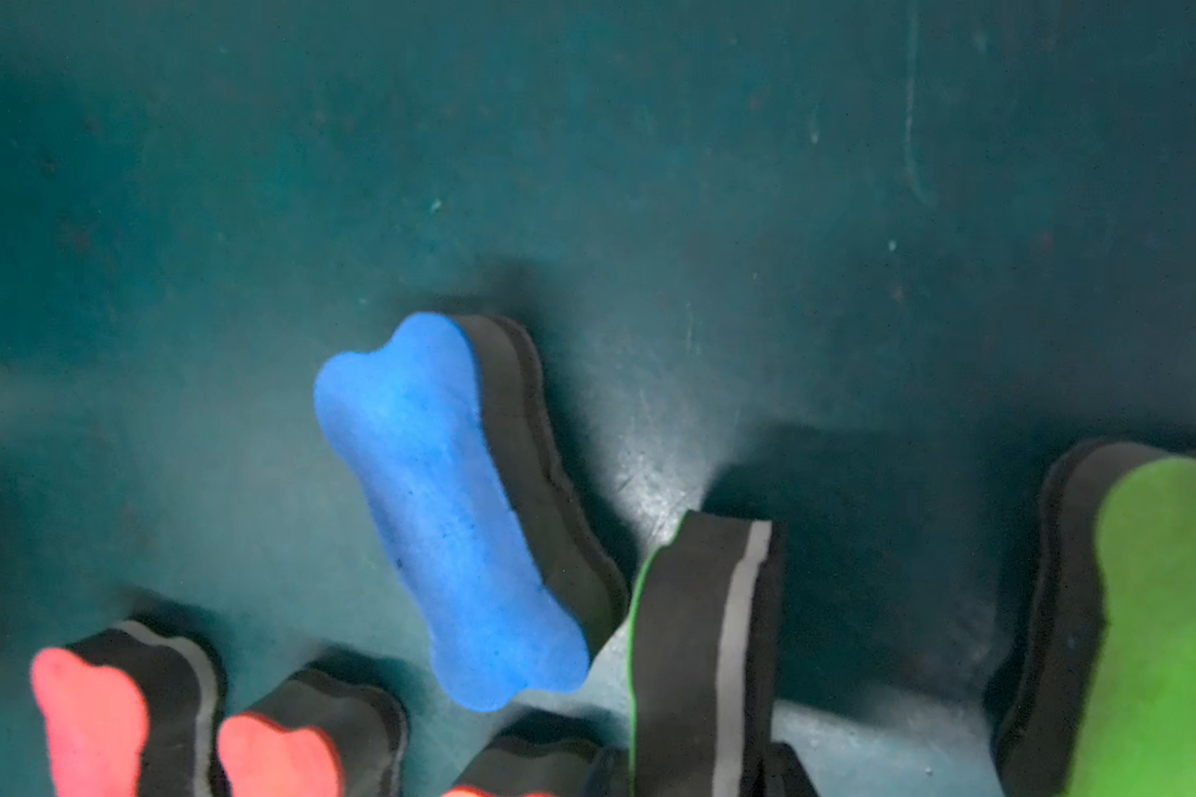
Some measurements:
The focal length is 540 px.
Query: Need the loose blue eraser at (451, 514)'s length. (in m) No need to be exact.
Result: ~0.07 m
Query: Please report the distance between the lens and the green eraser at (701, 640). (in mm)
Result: ~82 mm
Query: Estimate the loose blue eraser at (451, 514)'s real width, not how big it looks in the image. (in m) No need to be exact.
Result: ~0.04 m
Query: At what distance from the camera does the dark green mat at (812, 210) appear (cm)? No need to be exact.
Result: ~10 cm
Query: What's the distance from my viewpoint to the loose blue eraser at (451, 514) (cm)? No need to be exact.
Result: ~10 cm
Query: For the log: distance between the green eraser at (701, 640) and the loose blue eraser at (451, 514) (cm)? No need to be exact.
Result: ~5 cm
